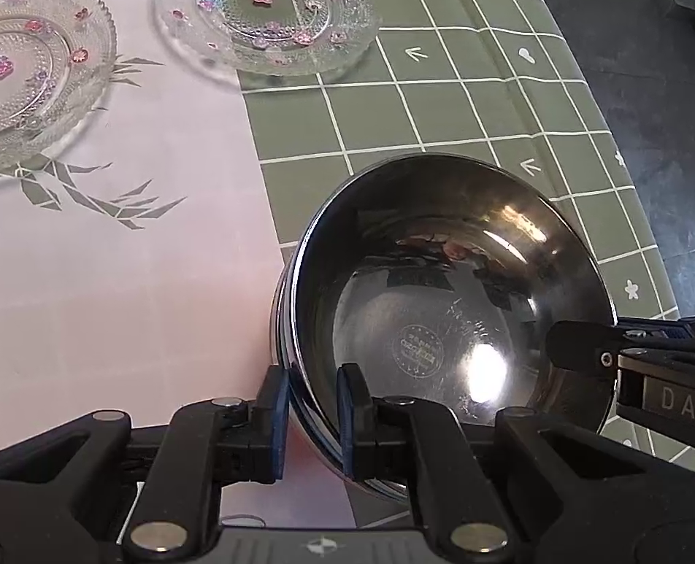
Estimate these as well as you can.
Input: Which of the spot at (636,388) and the spot at (30,400) is at the greater distance from the camera?
Options: the spot at (30,400) | the spot at (636,388)
Output: the spot at (30,400)
Input: What is the direct line distance between the spot at (617,75) and the spot at (530,372)?
Options: 4.999 m | 1.796 m | 2.526 m | 3.554 m
Output: 1.796 m
Input: Which of the two, the spot at (530,372) or the spot at (492,55), is further from the camera?
Options: the spot at (530,372) | the spot at (492,55)
Output: the spot at (492,55)
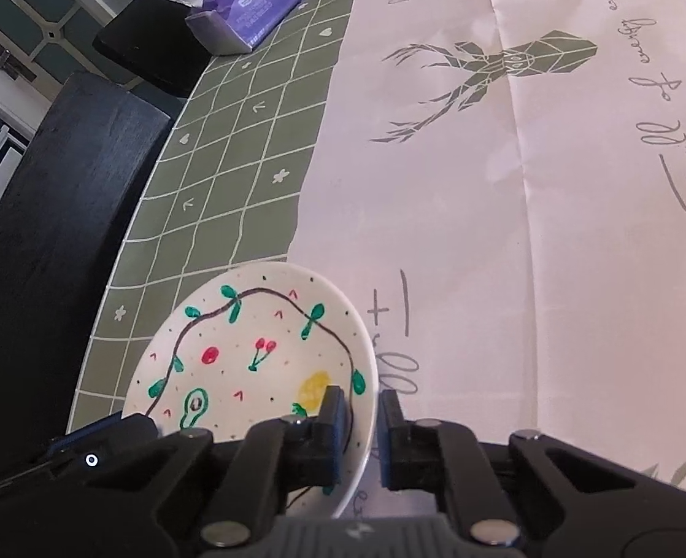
Input: Which of the spot at (387,140) and the spot at (675,261) is at the greater distance from the camera?
Options: the spot at (387,140) | the spot at (675,261)
Output: the spot at (387,140)
Input: What is the direct line distance between the spot at (413,99) and the spot at (675,261)?
Options: 0.125 m | 0.049 m | 0.079 m | 0.199 m
Output: 0.199 m
Input: Which of the two, the spot at (627,453) or the spot at (534,93), is further from the camera?
Options: the spot at (627,453) | the spot at (534,93)
Output: the spot at (534,93)
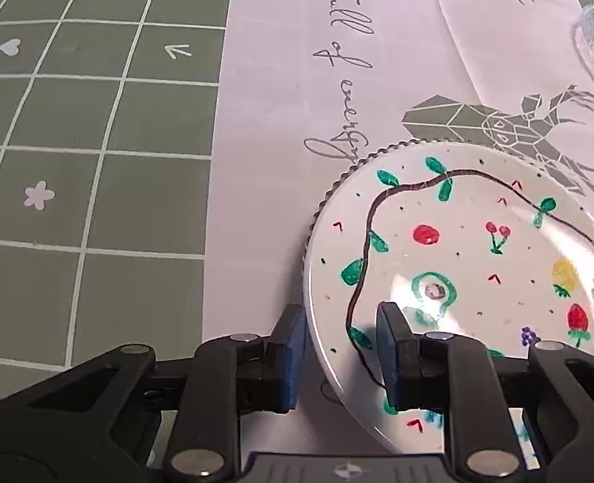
Input: Which of the spot at (169,86) and the spot at (201,335) is at the greater distance from the camera?
Options: the spot at (201,335) | the spot at (169,86)
Output: the spot at (169,86)
Input: What is the direct line distance between the spot at (169,86) and the spot at (173,17)?
Options: 0.059 m | 0.265 m | 0.097 m | 0.160 m
Output: 0.059 m
Input: Which of the two, the spot at (461,117) or the spot at (255,316), is further from the camera?
Options: the spot at (255,316) | the spot at (461,117)
Output: the spot at (461,117)
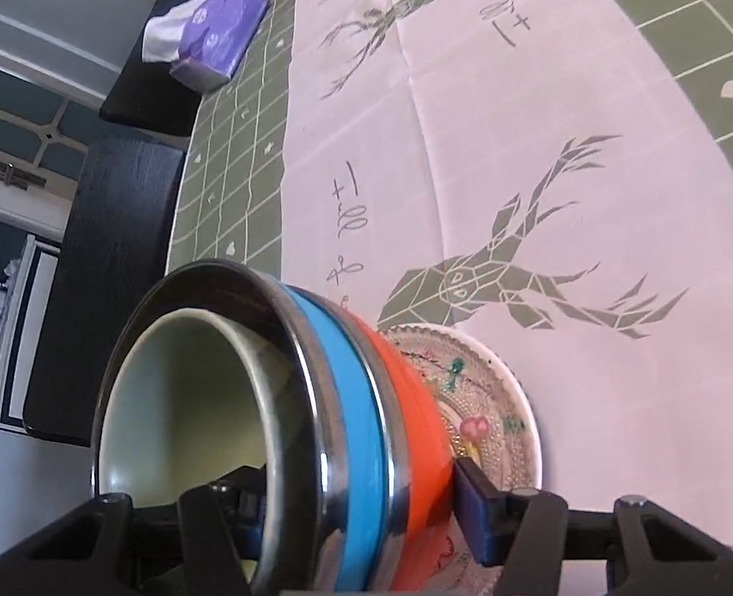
Input: Which of the spot at (335,294) and the spot at (726,415) is at the greater distance from the camera?
Options: the spot at (335,294) | the spot at (726,415)
Output: the spot at (335,294)
Input: What is the direct line distance between the spot at (142,237) and the spot at (335,294)?
Options: 0.641 m | 0.387 m
Output: 0.387 m
Input: Which of the two, the spot at (40,296) or the spot at (226,236), is further from the camera?
Options: the spot at (226,236) | the spot at (40,296)
Output: the spot at (40,296)
